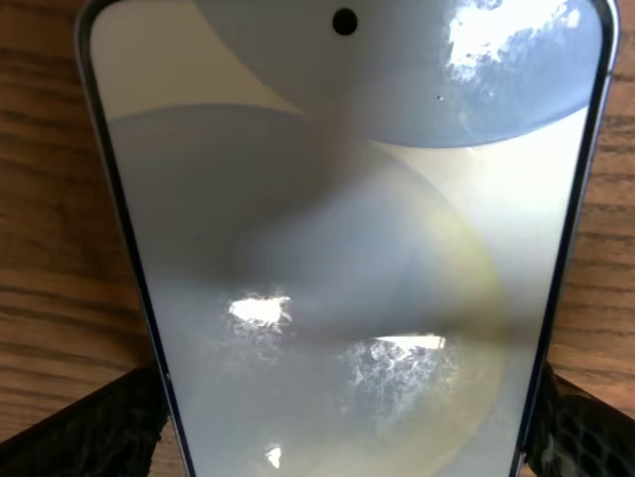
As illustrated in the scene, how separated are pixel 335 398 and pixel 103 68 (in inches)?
2.69

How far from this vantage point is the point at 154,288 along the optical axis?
0.255ft

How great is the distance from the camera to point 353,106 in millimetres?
62

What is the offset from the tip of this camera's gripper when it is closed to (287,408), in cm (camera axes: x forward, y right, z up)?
(-0.9, -1.2, 0.0)

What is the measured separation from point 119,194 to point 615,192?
87 mm

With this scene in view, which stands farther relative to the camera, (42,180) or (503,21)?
(42,180)

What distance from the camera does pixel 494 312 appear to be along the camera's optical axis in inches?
2.92

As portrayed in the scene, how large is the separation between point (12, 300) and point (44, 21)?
0.054 metres

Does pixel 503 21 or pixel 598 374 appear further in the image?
pixel 598 374

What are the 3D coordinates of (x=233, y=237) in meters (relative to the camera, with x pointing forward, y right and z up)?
(0.072, -0.014, 0.000)

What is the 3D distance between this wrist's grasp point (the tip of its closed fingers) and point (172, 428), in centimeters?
4.2

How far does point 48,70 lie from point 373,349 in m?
0.072

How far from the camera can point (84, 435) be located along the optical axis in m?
0.072

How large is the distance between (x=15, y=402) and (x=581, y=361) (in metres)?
0.129

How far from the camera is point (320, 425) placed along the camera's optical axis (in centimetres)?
8.7

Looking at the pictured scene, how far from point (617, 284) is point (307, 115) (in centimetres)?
7.1

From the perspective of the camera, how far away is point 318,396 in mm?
84

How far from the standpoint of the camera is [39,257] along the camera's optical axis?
86 millimetres

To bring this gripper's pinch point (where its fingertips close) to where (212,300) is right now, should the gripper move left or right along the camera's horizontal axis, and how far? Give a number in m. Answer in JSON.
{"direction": "left", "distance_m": 0.024}

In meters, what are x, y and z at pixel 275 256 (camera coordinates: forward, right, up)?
(0.073, -0.007, -0.003)

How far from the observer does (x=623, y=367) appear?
91 millimetres

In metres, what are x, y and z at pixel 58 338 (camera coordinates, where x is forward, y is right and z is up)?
(0.094, -0.055, -0.021)

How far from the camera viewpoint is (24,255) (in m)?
0.086

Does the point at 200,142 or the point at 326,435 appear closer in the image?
the point at 200,142
